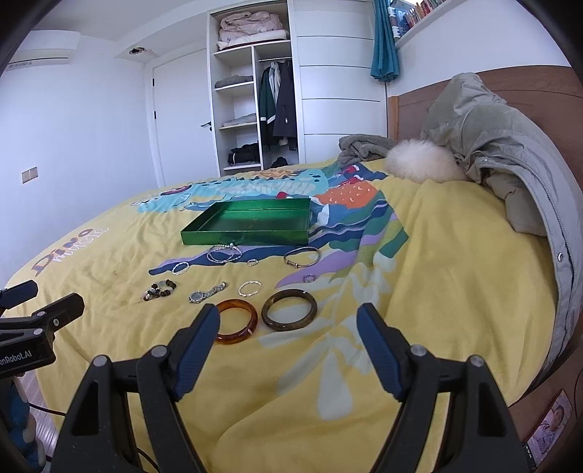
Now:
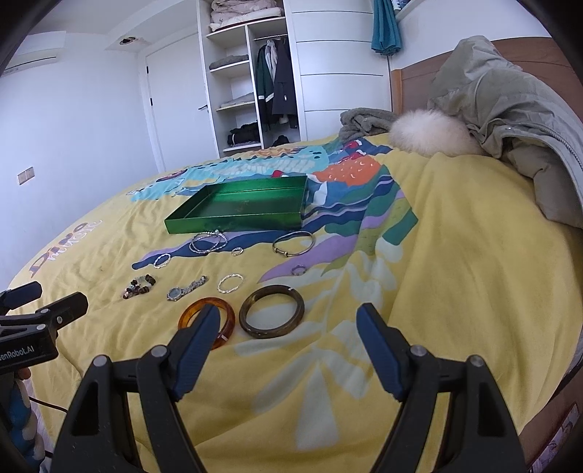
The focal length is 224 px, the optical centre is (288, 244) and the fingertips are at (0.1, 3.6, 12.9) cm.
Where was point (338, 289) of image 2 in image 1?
[343, 293]
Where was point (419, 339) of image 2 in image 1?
[411, 331]
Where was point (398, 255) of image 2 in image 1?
[392, 266]
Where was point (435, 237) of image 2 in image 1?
[422, 251]
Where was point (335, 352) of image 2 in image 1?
[346, 338]
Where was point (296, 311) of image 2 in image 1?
[310, 309]
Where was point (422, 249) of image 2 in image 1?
[412, 261]
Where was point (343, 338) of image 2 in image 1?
[350, 328]
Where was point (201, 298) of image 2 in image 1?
[225, 300]
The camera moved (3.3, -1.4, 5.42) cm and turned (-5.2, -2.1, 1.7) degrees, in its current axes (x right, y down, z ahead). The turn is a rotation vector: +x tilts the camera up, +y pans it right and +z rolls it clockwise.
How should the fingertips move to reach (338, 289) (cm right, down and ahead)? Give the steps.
Same point in image 1: (343, 293)
Lens distortion: small
With the camera's turn undone = (343, 293) rotated by (5.2, 2.1, -1.7) degrees = (352, 271)
Shift in y = 271 − 289 = -18 px
Pixels from centre = 271 − 244 = 27 px
Depth = (focal length × move down − pixels from centre × move ahead) ÷ shift = (224 × (-1.4) − 27 × 5.42) ÷ (-18) = (-313.6 − 146.34) ÷ (-18) = -459.94 ÷ (-18) = 25.6 cm
Right of the camera ≈ 5.9 cm
Down from the camera ≈ 5.3 cm
Offset = (right, down, depth) − fingertips = (5.9, 5.3, 25.6) − (0.1, 3.6, 12.9) = (5.8, 1.7, 12.7) cm
Would closing now pinch that exact spot? no
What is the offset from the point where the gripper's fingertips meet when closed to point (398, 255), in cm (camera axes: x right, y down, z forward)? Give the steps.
Same point in image 1: (392, 266)
Lens distortion: small
With the camera's turn undone = (392, 266) rotated by (5.2, 2.1, -1.7) degrees = (402, 243)
Shift in y = 243 − 255 = -12 px
Pixels from centre = 243 − 244 = -1 px
Depth = (focal length × move down − pixels from centre × move ahead) ÷ shift = (224 × (-1.4) − (-1) × 5.42) ÷ (-12) = (-313.6 − (-5.42)) ÷ (-12) = -308.18 ÷ (-12) = 25.7 cm
Right of the camera ≈ 13.7 cm
Down from the camera ≈ 1.4 cm
Offset = (right, down, depth) − fingertips = (13.7, 1.4, 25.7) − (0.1, 3.6, 12.9) = (13.6, -2.2, 12.8) cm
Would closing now pinch that exact spot? no
